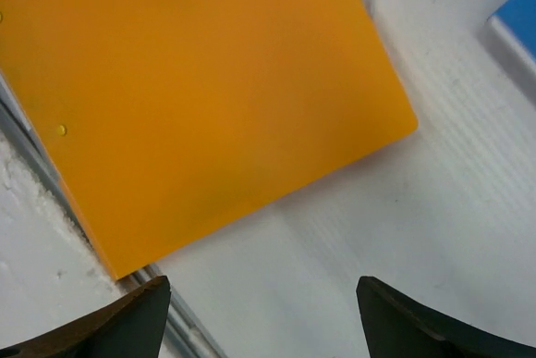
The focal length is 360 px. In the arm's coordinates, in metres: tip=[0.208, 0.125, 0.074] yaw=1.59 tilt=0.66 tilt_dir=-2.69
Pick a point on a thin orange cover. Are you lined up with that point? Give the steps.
Thin orange cover: pixel (179, 115)
Where the gripper would land if it went straight down: (306, 229)
Error right in the picture ≈ -0.079 m
Error up in the picture ≈ 0.070 m
Picture right, in the arm's axes = (cos(yaw), sin(yaw)) = (cos(1.59), sin(1.59)) = (-0.019, 1.000)
Picture up, in the arm's axes = (-sin(yaw), cos(yaw)) = (-1.000, -0.019)
Move = error right * picture right + error up * picture up = -0.079 * (-0.019, 1.000) + 0.070 * (-1.000, -0.019) = (-0.068, -0.080) m
New position = tip + move = (0.208, 0.125) + (-0.068, -0.080) = (0.140, 0.045) m
Distance to move = sqrt((-0.068)^2 + (-0.080)^2) = 0.105 m
Lined up (within 0.02 m)? 0.105 >= 0.02, so no
